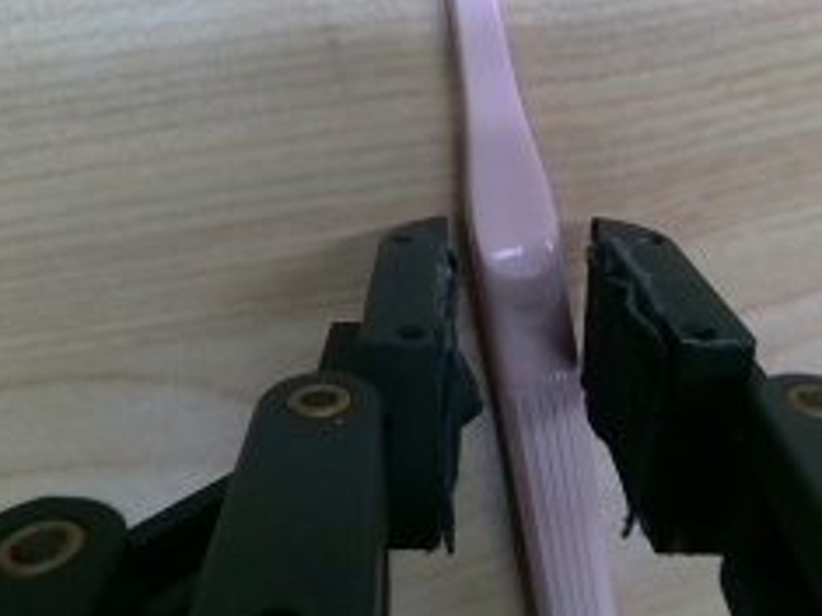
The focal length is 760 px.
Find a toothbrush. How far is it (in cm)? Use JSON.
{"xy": [508, 194], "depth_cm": 10.3}
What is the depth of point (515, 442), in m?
0.100
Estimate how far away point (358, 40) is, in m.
0.101
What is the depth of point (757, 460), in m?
0.070
